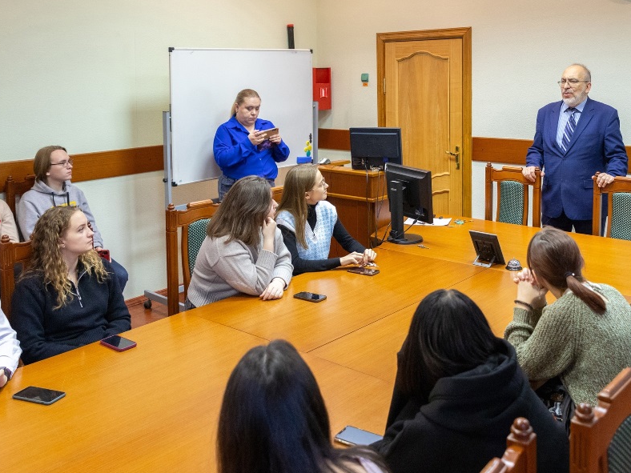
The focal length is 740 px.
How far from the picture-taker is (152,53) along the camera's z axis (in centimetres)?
569

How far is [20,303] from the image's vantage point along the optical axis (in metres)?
2.74

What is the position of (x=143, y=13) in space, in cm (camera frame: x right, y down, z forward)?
(-127, -165, 559)

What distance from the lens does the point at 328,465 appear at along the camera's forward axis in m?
1.23

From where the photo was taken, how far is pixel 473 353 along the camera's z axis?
1617 mm

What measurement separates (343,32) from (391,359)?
4926 millimetres

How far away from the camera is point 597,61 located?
17.0ft

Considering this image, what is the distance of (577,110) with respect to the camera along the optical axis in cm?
478

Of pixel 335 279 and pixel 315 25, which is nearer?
pixel 335 279

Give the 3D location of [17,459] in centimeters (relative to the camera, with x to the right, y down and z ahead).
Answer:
(-72, 54, 185)

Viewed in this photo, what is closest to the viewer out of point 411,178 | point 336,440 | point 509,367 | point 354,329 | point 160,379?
point 509,367

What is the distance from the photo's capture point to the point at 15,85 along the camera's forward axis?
16.2ft

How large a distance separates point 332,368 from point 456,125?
4164mm

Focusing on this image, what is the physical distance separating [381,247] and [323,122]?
337cm

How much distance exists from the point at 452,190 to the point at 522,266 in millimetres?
2890

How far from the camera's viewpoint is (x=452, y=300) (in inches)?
64.5

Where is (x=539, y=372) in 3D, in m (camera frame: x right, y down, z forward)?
(0.66, 0.40, 2.16)

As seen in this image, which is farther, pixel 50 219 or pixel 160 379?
pixel 50 219

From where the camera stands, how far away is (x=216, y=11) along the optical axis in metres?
6.07

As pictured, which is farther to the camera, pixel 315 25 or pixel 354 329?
pixel 315 25

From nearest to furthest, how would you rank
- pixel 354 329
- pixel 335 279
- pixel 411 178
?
pixel 354 329 < pixel 335 279 < pixel 411 178

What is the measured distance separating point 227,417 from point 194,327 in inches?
61.1

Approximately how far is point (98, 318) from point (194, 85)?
2.88 meters
